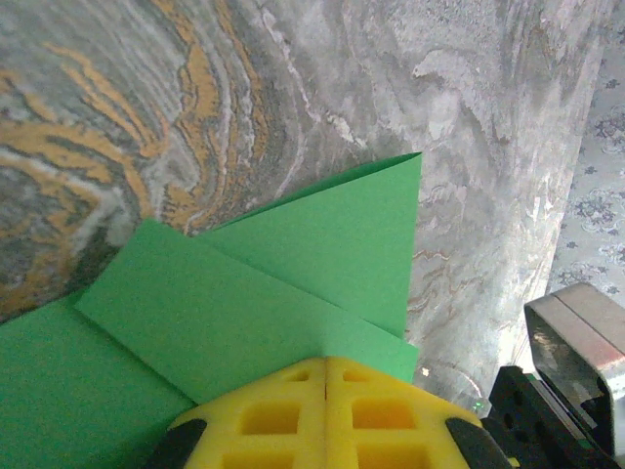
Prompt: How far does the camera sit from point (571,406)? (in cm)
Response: Approximately 15.7 centimetres.

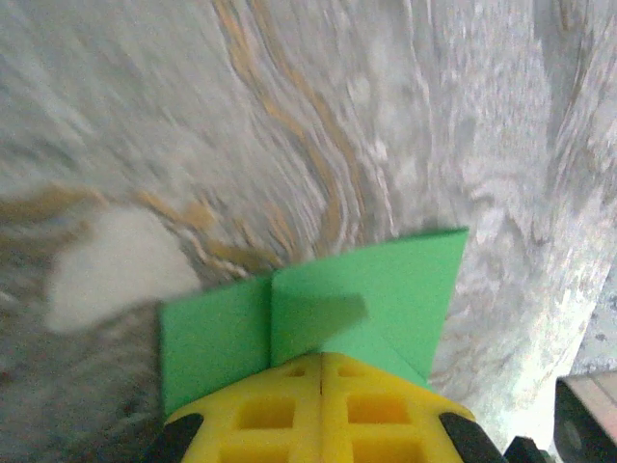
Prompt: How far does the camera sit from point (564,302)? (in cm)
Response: Approximately 32.0 centimetres.

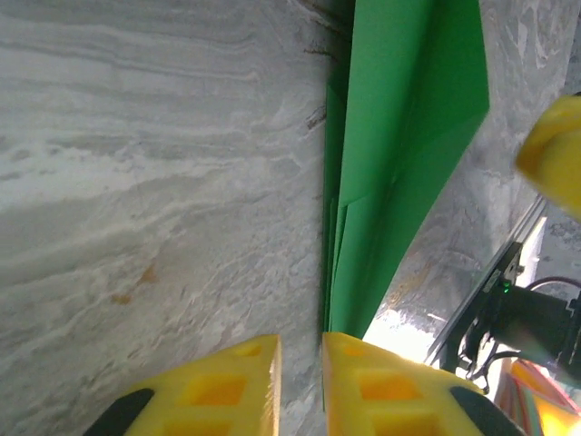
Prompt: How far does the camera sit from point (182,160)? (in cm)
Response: Approximately 8.6 centimetres.

